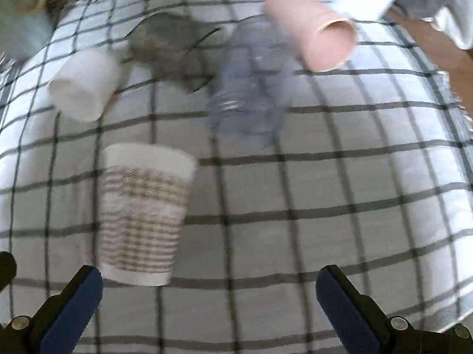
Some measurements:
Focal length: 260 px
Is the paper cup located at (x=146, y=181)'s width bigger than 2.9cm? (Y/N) Y.
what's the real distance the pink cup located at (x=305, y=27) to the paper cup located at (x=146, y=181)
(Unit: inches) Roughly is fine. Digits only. 8
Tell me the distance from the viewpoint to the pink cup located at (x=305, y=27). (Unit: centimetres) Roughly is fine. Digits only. 21
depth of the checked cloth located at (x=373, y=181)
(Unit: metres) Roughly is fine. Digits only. 0.22
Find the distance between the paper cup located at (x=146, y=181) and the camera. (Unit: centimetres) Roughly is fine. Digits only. 17
